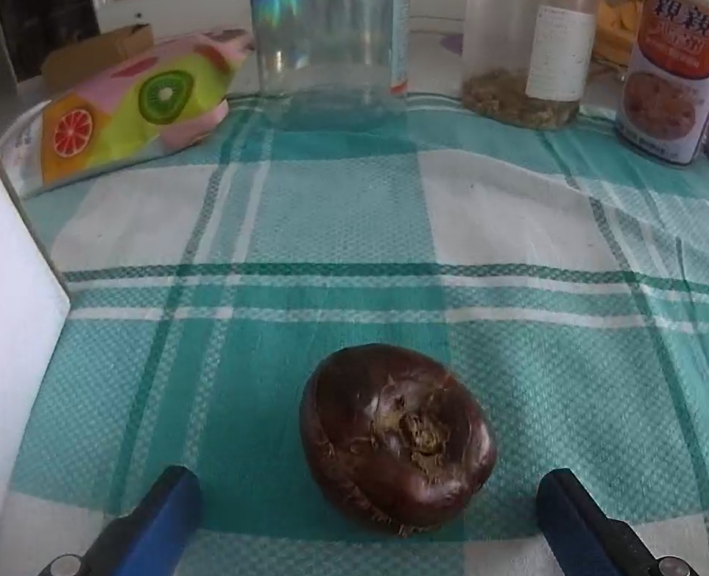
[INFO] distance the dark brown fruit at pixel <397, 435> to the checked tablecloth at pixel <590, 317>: 3.8 inches
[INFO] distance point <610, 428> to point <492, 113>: 8.0 inches
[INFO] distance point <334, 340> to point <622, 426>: 3.7 inches
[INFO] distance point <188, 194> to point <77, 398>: 4.4 inches
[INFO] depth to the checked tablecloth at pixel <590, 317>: 5.8 inches
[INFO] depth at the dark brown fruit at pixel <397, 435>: 3.6 inches
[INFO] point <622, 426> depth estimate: 4.6 inches
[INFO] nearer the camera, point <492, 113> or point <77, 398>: point <77, 398>
